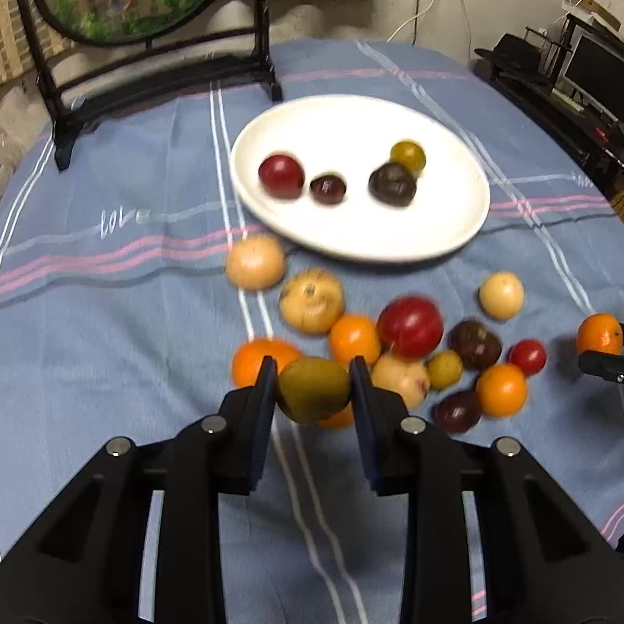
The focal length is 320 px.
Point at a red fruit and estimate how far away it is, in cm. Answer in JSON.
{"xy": [411, 329], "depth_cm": 17.0}
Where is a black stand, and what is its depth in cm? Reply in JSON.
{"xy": [70, 123], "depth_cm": 34.6}
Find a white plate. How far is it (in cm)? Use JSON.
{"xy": [347, 137], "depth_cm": 34.4}
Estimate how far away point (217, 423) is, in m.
0.073
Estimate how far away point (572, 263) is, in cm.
26.1
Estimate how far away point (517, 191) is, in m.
0.311
